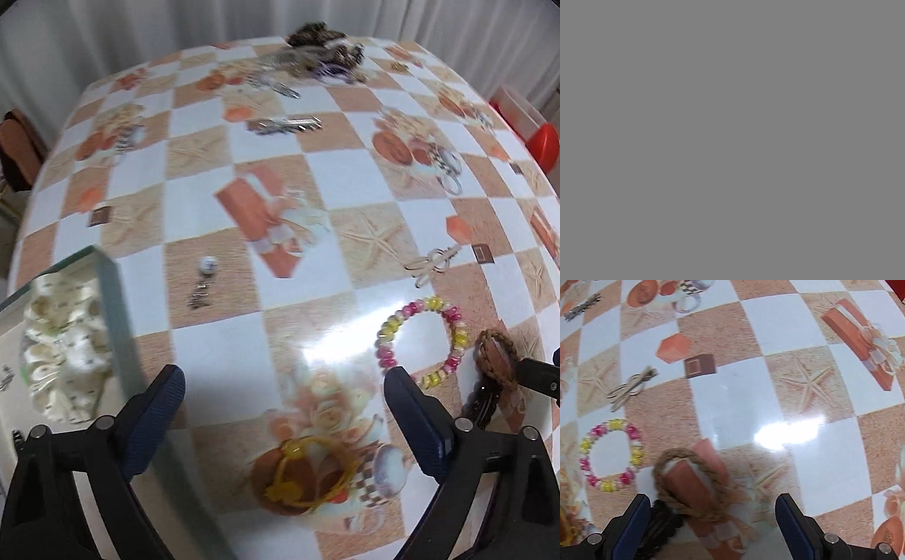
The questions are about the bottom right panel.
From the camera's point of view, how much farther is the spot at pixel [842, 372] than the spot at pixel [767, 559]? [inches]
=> 1.0
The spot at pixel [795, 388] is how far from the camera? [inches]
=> 6.2
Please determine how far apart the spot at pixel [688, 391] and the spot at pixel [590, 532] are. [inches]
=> 6.7
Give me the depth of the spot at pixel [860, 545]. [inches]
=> 4.9
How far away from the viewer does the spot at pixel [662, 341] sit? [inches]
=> 6.9
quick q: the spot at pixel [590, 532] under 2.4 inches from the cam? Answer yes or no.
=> No.
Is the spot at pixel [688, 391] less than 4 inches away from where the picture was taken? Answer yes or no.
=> No.
